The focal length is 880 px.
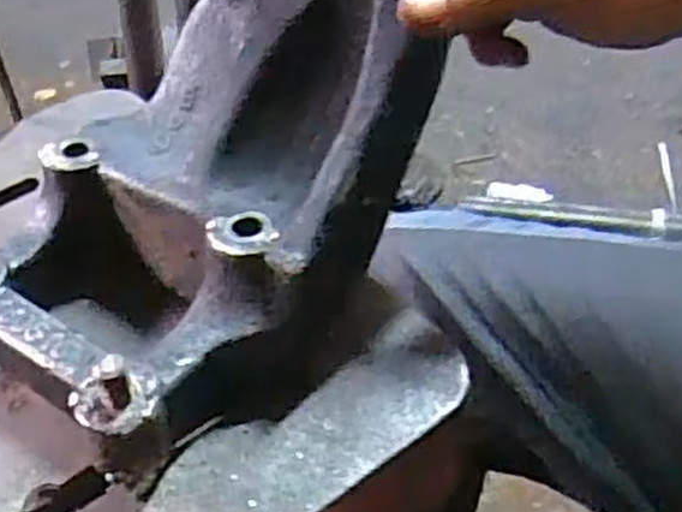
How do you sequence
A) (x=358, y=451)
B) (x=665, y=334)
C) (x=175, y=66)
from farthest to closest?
(x=665, y=334), (x=175, y=66), (x=358, y=451)

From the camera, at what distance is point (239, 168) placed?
0.352 m

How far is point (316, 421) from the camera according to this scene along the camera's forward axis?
340mm

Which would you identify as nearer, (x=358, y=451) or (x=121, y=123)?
(x=358, y=451)

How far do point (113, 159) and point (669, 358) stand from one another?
1.247 feet

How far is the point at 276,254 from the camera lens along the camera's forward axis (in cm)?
32.2

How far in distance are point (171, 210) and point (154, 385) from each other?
0.078 metres

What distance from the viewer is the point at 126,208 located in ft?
1.195

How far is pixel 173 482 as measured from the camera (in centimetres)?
32.0

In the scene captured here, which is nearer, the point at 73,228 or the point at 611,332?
the point at 73,228

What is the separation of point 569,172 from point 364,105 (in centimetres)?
133.6

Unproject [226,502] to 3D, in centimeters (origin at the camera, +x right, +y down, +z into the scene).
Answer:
(-4.1, 8.7, 31.5)

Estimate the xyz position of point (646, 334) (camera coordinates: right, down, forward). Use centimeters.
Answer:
(18.9, 4.8, 59.3)

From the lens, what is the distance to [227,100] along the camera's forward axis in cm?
35.9

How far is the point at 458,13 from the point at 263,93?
85 mm

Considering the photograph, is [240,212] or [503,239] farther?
[503,239]

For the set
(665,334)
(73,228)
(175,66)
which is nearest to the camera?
(175,66)

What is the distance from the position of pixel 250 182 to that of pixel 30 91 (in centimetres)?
167.5

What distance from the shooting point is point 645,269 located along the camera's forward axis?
23.99 inches

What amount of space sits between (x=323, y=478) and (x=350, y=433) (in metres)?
0.023

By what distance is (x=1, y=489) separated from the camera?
0.318 metres

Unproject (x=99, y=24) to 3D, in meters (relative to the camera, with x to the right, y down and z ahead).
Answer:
(-0.597, -0.572, 2.096)

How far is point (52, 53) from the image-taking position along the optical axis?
1.963 meters
